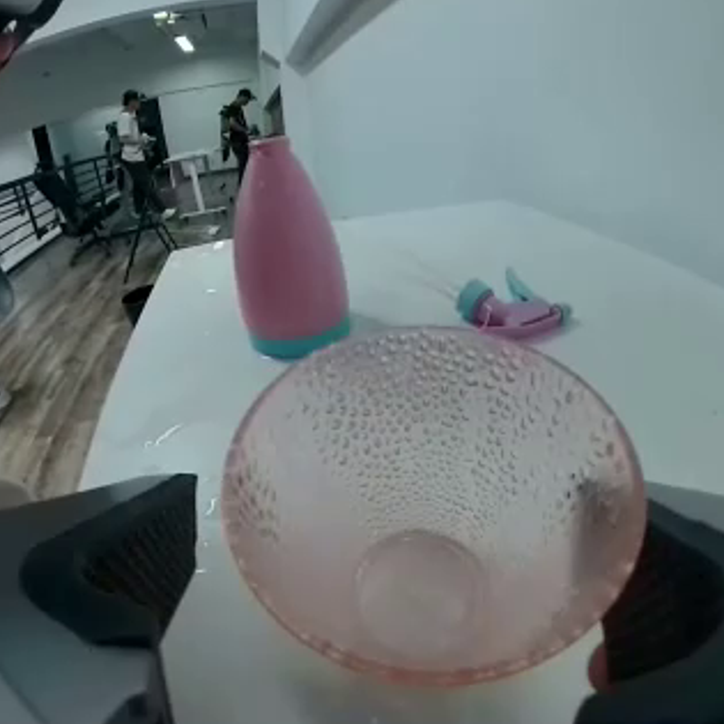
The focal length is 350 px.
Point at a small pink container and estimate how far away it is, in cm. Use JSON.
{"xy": [286, 253], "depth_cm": 22.3}
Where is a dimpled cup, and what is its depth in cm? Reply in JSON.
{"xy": [435, 502], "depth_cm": 9.4}
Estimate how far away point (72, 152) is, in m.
3.90
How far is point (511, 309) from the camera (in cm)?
24.9
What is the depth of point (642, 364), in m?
0.21
